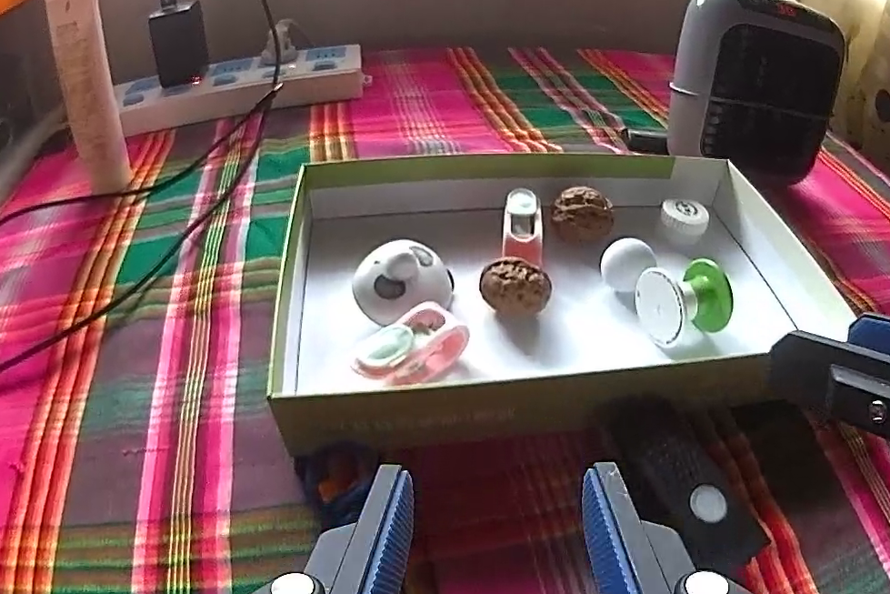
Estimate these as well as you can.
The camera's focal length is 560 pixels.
- Two claims: the cream tube is to the left of the brown wrinkled walnut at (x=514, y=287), or the cream tube is to the right of the brown wrinkled walnut, from the camera's view. Which direction appears in the true claim: left or right?
[A] right [B] left
- [B]
- If the photo were rotated 90 degrees counterclockwise, would the brown wrinkled walnut appear above or below the cream tube?
[A] above [B] below
- [A]
